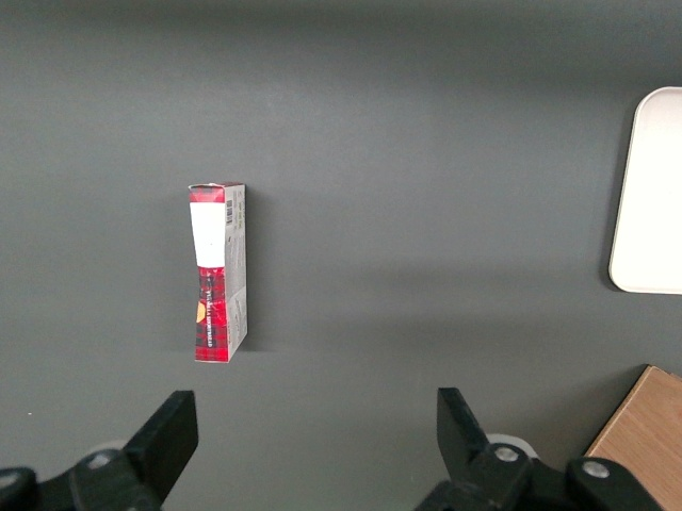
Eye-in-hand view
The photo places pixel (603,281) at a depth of 0.551m.
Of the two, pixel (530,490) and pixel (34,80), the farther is pixel (34,80).
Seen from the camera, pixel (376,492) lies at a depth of 0.609m.
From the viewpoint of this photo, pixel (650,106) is 0.503m away.
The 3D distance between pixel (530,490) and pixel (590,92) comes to 0.547m.
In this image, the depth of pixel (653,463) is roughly 0.512m.
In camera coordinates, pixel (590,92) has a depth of 0.500m.
